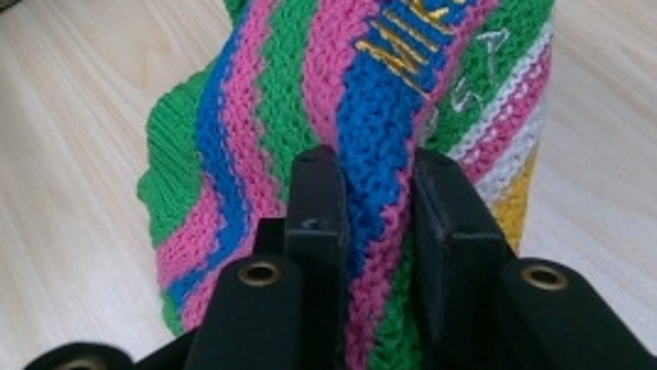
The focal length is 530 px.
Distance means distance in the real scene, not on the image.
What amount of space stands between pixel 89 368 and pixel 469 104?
3.43 inches

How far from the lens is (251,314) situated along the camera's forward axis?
0.062 metres

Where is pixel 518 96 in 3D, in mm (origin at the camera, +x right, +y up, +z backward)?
(41, 19, -116)

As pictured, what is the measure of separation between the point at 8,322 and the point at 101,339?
4.7 centimetres

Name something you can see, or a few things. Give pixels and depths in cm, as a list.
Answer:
- cloth [376,77]: 9.7 cm

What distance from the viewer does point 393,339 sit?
8.4cm

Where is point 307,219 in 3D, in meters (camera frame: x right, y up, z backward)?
(-0.003, -0.005, -0.075)

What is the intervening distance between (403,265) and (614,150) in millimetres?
178

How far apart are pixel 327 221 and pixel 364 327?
0.020m

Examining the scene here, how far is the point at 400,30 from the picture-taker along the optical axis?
10.3 cm

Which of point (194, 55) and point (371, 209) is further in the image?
point (194, 55)

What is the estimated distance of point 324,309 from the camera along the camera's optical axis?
75 millimetres

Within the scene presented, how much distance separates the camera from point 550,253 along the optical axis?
8.47 inches

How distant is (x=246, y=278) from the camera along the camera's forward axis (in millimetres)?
68

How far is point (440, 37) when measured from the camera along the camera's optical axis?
0.104 m

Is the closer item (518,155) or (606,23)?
(518,155)

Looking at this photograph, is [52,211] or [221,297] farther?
[52,211]

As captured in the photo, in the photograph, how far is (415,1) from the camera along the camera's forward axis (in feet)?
0.346
